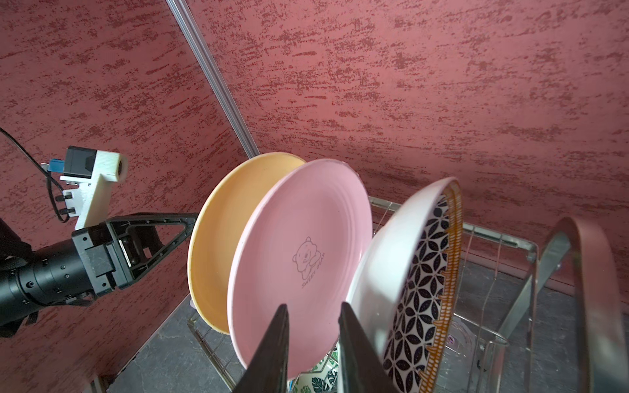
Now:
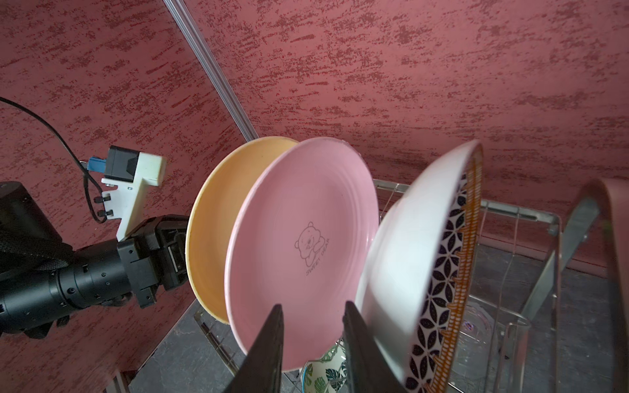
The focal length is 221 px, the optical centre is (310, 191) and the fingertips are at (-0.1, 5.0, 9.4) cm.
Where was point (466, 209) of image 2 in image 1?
[449, 232]
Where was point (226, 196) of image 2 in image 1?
[229, 208]
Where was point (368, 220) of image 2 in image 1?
[361, 238]
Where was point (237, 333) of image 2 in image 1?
[236, 343]
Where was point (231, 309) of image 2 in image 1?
[233, 321]
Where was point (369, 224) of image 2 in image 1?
[363, 241]
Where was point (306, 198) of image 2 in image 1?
[306, 212]
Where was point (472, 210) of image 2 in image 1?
[455, 233]
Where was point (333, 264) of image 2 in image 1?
[327, 277]
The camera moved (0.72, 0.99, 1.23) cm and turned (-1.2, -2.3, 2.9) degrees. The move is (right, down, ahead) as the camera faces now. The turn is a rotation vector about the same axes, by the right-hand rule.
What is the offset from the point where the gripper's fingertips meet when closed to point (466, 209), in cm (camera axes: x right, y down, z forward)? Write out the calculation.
In image 1: (449, 232)
Lens distortion: small, but non-square pixels can throw off triangulation
Depth ≈ 19.3 cm
Right of the camera = (x - centre x) * depth / focal length = (466 - 310) * 19.3 / 221 = 13.6 cm
Down from the camera = (y - centre y) * depth / focal length = (209 - 191) * 19.3 / 221 = 1.6 cm
From the fingertips = (right, down, depth) - fingertips = (13.6, 1.6, 19.3) - (-0.1, 5.0, 9.4) = (13.7, -3.4, 9.9) cm
Would the fingertips close on that exact spot? no
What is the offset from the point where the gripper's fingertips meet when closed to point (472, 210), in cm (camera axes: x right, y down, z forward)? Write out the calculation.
In image 1: (455, 233)
Lens distortion: small, but non-square pixels can throw off triangulation
Depth ≈ 19.3 cm
Right of the camera = (x - centre x) * depth / focal length = (472 - 310) * 19.3 / 221 = 14.1 cm
Down from the camera = (y - centre y) * depth / focal length = (210 - 191) * 19.3 / 221 = 1.7 cm
From the fingertips = (right, down, depth) - fingertips = (14.1, 1.7, 19.3) - (-0.1, 5.0, 9.4) = (14.2, -3.3, 9.9) cm
Would the fingertips close on that exact spot? no
